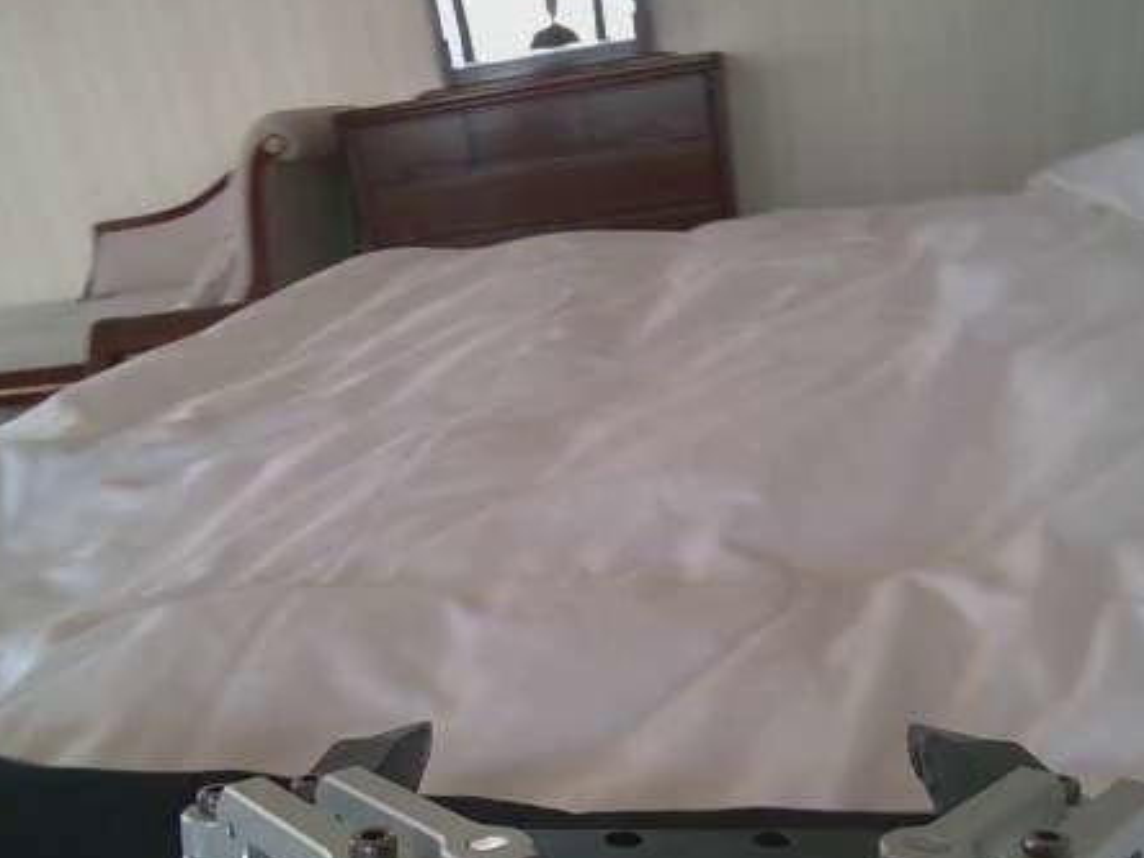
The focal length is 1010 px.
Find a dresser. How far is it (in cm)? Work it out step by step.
Pixel: (611, 145)
Endpoints: (351, 172), (728, 136)
Apparent size = √((728 - 351)² + (172 - 136)²) = 379 px
Physical size ≈ 112.7 cm
Distance = focal length × physical size / apparent size = 1010 × 112.7 / 379 = 300.3 cm
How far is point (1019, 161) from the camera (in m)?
3.238
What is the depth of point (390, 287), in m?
1.370
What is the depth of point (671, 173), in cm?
293.2
